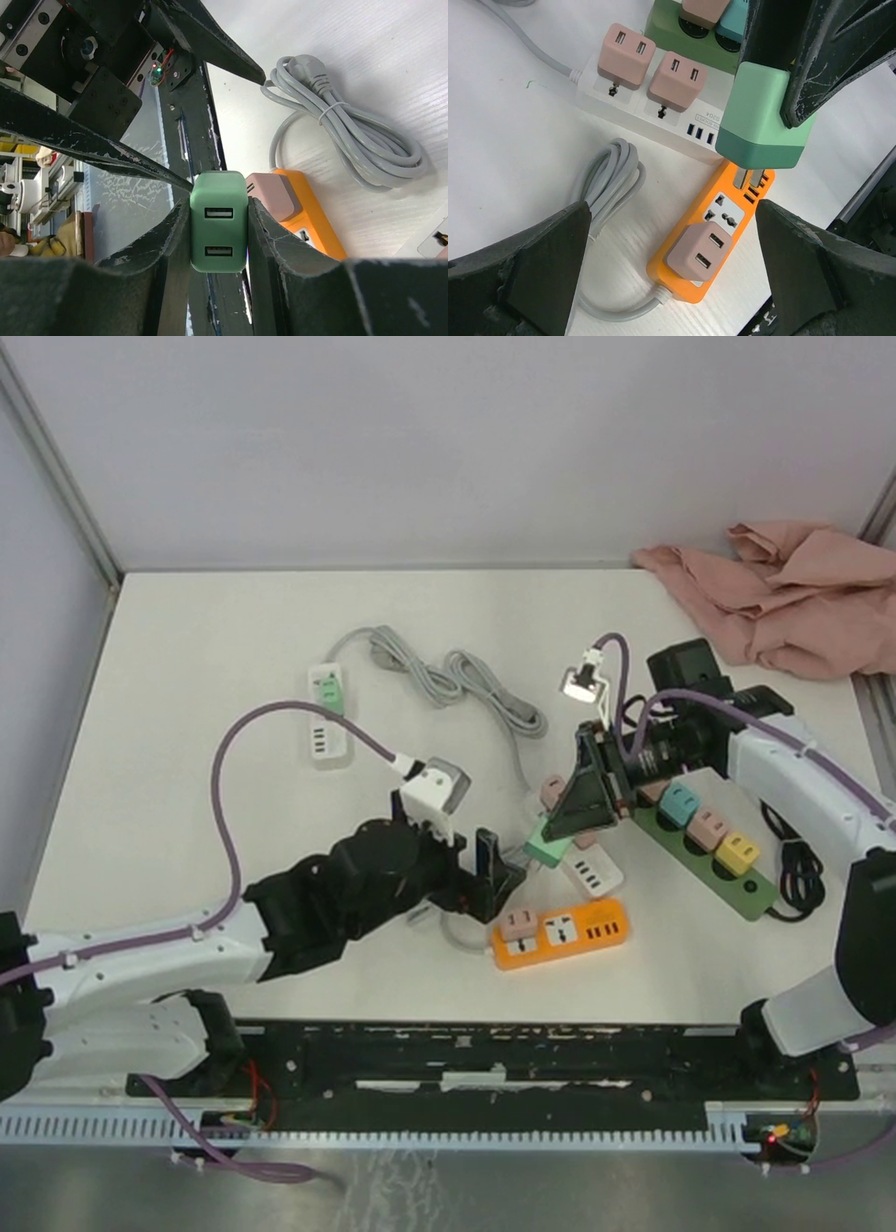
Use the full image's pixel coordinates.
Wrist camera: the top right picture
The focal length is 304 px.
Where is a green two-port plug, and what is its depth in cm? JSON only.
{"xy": [763, 119], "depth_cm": 12.8}
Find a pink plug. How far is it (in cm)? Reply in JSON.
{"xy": [701, 250], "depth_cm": 21.4}
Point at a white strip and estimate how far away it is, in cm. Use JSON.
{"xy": [655, 115], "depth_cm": 28.4}
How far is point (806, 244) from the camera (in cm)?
9.2
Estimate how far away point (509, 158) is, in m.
0.258
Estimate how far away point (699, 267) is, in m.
0.210
